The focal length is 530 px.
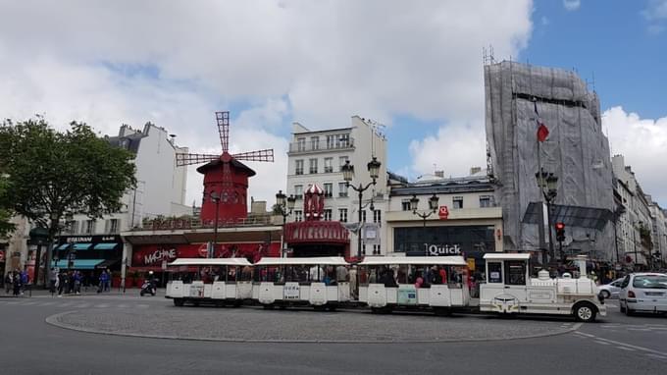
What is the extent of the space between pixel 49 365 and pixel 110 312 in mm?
10169

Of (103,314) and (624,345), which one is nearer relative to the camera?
(624,345)

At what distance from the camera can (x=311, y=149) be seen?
43.8 meters

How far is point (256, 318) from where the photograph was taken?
15992mm

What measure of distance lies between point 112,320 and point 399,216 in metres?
25.8

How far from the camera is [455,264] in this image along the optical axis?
1831cm

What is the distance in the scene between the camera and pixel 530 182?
35.6 meters

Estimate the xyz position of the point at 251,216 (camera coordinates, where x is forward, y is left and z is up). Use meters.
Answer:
(41.94, 6.47, -2.28)

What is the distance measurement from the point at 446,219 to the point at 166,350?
29.3m

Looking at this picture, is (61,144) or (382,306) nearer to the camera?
(382,306)

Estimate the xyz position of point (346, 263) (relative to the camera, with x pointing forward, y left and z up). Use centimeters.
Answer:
(2066, -51, -296)

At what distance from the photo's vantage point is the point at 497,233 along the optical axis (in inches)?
1396

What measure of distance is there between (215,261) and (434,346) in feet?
47.1

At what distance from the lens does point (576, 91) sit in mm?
37906

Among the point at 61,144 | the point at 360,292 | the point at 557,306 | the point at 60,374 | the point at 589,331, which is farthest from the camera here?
the point at 61,144

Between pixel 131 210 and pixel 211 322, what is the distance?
118 feet

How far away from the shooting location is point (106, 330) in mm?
12359

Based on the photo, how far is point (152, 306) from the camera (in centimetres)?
2119

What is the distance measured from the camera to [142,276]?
4431cm

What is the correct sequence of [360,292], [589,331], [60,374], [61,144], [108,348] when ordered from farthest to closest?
1. [61,144]
2. [360,292]
3. [589,331]
4. [108,348]
5. [60,374]

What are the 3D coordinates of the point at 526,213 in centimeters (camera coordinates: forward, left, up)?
(3494, -1268, -171)

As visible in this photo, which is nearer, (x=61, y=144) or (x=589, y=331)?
(x=589, y=331)

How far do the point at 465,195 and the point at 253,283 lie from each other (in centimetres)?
2066
